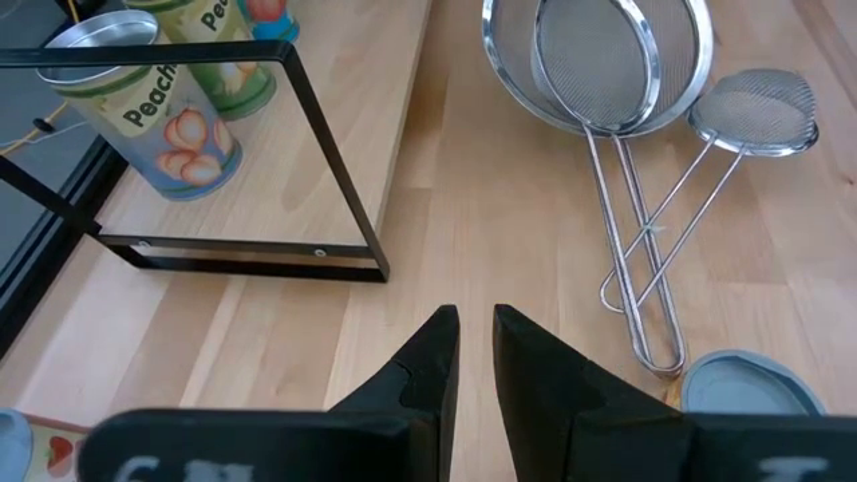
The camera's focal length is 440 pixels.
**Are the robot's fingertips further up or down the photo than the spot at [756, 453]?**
up

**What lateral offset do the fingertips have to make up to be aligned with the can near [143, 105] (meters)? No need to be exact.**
0.18 meters to the left

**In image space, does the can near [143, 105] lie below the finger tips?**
no

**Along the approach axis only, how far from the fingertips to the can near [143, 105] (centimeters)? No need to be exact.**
16 centimeters

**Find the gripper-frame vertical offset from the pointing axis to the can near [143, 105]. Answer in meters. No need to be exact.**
0.05 meters up

